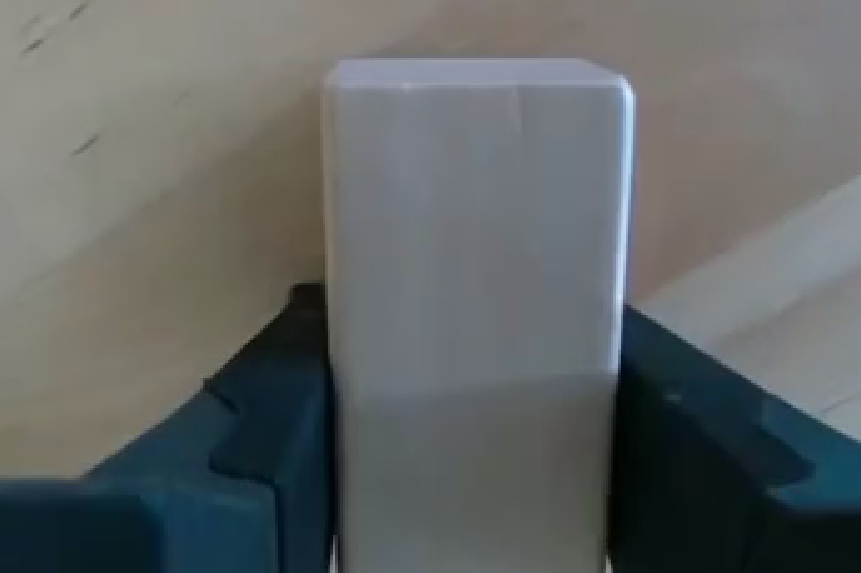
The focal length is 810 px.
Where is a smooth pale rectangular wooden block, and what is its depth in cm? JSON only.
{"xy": [476, 146], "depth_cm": 6.4}
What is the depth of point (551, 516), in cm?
7.4
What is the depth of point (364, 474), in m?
0.07
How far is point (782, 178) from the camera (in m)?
0.09
